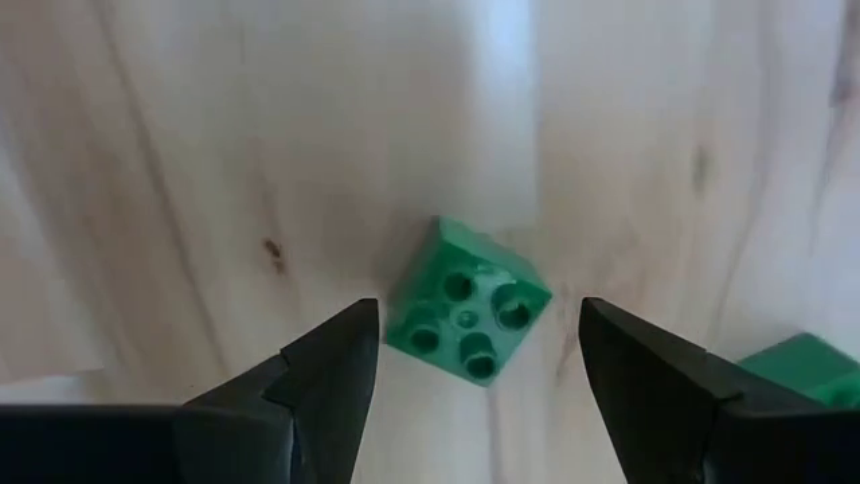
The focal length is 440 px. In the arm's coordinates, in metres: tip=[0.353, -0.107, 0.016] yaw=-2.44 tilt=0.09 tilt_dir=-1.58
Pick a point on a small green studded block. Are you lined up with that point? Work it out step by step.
Small green studded block: pixel (466, 320)
Going straight down, the gripper lands at: (476, 318)
Offset right in the image ≈ -0.002 m
Offset up in the image ≈ -0.002 m
Image right, in the arm's axes = (cos(yaw), sin(yaw)) = (cos(-2.44), sin(-2.44)) = (-0.764, -0.645)
Image up, in the arm's axes = (-sin(yaw), cos(yaw)) = (0.645, -0.764)
Move = offset right × image right + offset up × image up = -0.002 × (-0.764, -0.645) + (-0.002) × (0.645, -0.764) = (0.000, 0.003) m
New position = tip + move = (0.353, -0.107) + (0.000, 0.003) = (0.353, -0.104) m
Length of the move = √(0.000² + 0.003²) = 0.003 m
Lined up (within 0.02 m)? 0.003 < 0.02, so yes
